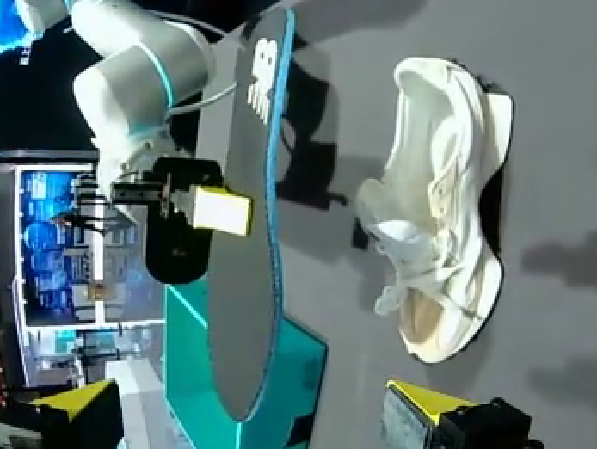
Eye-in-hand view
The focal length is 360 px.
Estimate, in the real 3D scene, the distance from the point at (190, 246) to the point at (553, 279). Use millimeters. 334
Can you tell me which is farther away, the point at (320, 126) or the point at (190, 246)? point at (320, 126)
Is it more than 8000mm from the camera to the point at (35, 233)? No.
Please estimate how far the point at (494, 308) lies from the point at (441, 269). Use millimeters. 102
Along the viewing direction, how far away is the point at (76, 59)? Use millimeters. 1789
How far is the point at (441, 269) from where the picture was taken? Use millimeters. 281
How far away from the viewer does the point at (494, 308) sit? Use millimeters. 322
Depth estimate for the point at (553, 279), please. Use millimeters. 273
